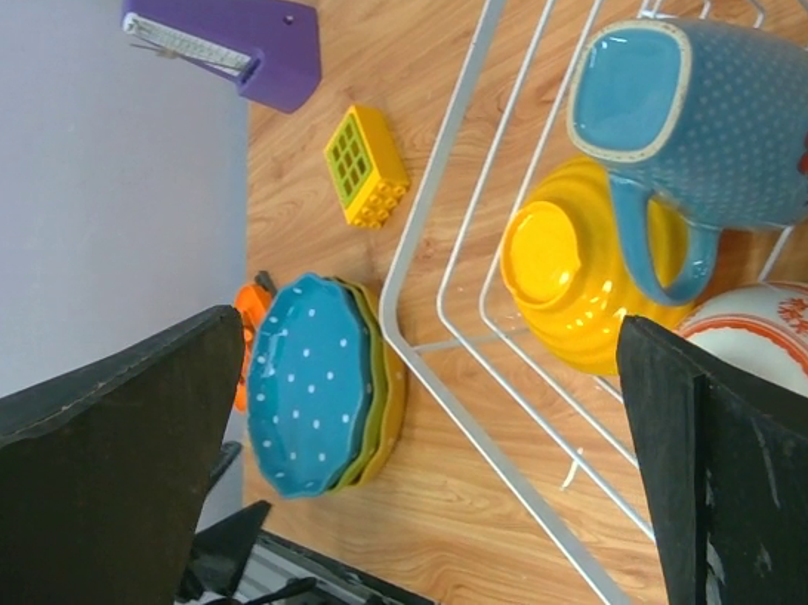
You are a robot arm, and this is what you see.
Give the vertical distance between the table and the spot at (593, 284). approximately 6.8 cm
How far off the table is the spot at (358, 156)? approximately 3.2 cm
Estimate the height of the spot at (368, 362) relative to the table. approximately 4.2 cm
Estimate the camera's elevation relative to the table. approximately 31.2 cm
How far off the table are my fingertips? approximately 22.3 cm
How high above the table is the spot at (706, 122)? approximately 12.0 cm
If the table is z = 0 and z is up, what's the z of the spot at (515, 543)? approximately 0.0 cm
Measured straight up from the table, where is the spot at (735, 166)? approximately 9.7 cm
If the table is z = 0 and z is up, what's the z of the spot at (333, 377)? approximately 4.2 cm
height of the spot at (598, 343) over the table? approximately 5.5 cm
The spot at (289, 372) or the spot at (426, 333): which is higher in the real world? the spot at (289, 372)
